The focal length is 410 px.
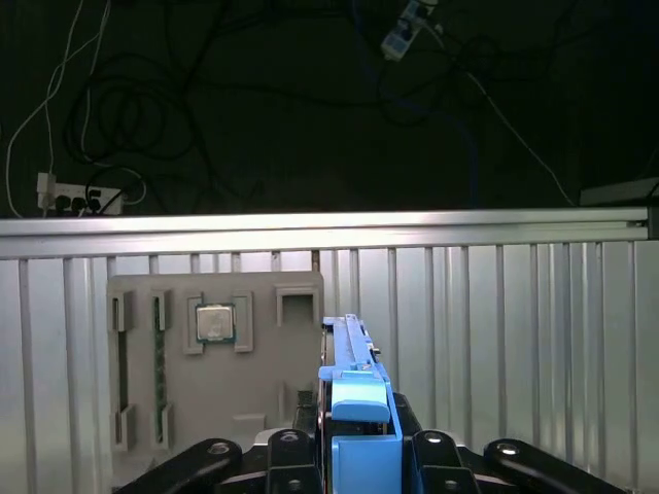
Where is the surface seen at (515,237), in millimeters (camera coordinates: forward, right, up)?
(442, 202, 17)

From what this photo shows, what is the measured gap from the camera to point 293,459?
3.77 inches

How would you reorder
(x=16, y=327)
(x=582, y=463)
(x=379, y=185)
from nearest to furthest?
(x=16, y=327)
(x=582, y=463)
(x=379, y=185)

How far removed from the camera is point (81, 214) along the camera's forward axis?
1159mm

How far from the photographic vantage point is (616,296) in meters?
0.459

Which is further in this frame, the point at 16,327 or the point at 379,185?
the point at 379,185

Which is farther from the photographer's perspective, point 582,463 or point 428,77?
point 428,77

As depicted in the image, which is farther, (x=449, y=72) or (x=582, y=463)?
(x=449, y=72)

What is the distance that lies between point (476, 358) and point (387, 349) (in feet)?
0.327

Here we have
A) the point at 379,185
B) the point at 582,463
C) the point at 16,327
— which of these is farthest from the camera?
the point at 379,185

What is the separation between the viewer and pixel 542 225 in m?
0.445

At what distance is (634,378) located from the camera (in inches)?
18.23

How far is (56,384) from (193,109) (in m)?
0.999

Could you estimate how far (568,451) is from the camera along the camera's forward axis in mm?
454

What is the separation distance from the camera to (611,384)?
18.09 inches

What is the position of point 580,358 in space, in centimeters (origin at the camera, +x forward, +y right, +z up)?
(45.5, 28.3, -12.0)

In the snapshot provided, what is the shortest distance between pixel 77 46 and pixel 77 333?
114.5 cm

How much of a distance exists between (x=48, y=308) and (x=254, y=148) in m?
0.920

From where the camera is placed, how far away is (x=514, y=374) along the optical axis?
0.445 metres

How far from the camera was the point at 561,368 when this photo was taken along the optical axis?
45.2 cm

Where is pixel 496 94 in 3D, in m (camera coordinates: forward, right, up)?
(1.315, 0.544, 0.515)

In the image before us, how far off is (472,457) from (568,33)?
1638 mm

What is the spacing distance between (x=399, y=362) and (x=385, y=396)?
1.043ft
